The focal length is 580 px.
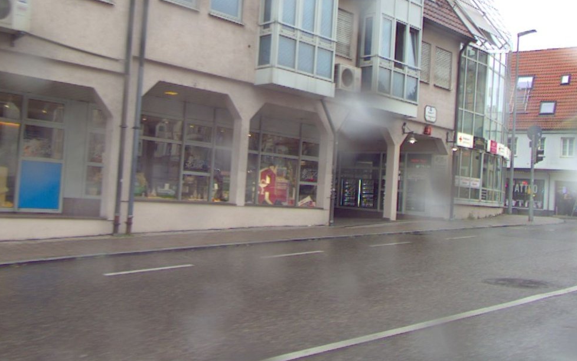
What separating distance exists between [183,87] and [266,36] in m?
2.38

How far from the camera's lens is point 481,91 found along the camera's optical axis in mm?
23417

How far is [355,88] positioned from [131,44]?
691cm

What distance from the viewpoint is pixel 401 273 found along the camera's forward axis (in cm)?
852

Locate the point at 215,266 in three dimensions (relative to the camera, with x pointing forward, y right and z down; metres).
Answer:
(13.78, -1.75, 1.96)

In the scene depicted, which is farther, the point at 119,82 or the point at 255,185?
the point at 255,185

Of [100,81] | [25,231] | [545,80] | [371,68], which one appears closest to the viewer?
[25,231]

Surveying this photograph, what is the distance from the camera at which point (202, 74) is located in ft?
43.3

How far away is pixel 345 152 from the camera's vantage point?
29240 millimetres

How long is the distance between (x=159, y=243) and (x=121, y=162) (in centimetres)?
240

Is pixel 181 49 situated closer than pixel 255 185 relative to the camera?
Yes

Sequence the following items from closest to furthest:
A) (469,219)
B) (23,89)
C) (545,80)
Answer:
(23,89), (469,219), (545,80)

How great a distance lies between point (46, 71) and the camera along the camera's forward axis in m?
10.4

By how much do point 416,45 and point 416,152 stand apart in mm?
8322

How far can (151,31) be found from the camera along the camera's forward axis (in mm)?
11959

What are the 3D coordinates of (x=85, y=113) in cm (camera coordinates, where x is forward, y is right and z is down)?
(1338, -485, -155)

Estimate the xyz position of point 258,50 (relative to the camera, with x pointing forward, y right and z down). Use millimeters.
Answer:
(14229, -741, -3074)

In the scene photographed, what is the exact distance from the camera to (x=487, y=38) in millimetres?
23440

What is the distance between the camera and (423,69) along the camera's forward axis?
19951 mm

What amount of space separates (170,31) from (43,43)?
2.96m

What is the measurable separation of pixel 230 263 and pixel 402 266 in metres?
5.92

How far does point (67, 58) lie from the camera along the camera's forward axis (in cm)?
1063

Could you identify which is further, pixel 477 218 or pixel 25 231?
pixel 477 218
